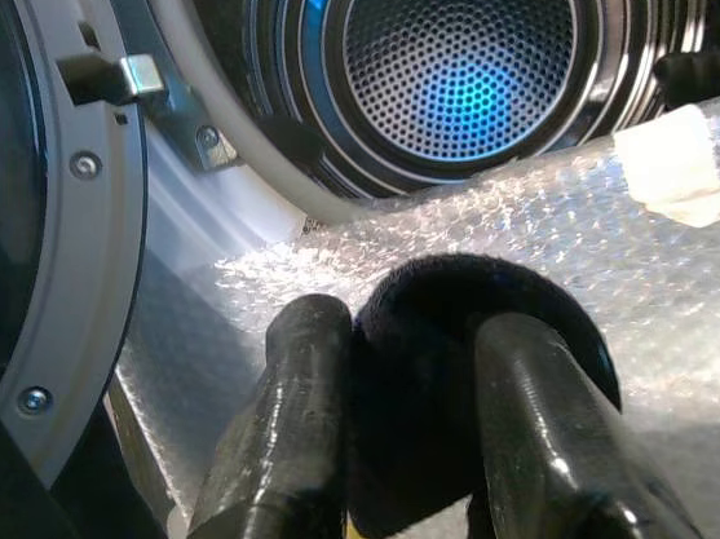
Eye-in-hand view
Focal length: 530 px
Depth-wise, the surface at column 680, row 197 or the surface at column 199, row 235: which comes first? Use a full sentence.
The surface at column 680, row 197 and the surface at column 199, row 235 differ in depth, and the closer of them is the surface at column 680, row 197.
How much deeper does the surface at column 35, row 261 sit in the image than the surface at column 579, row 436? Use a full sentence.
The depth of the surface at column 35, row 261 minus the depth of the surface at column 579, row 436 comes out to 140 mm.
How much more depth does the surface at column 23, row 16 have than the surface at column 491, row 292? Use a full sentence.
The distance from the camera to the surface at column 23, row 16 exceeds that to the surface at column 491, row 292 by 108 mm.
What distance separates the surface at column 592, row 199 from the camera? Use a full sentence.
The distance from the camera to the surface at column 592, row 199 comes out to 205 mm.
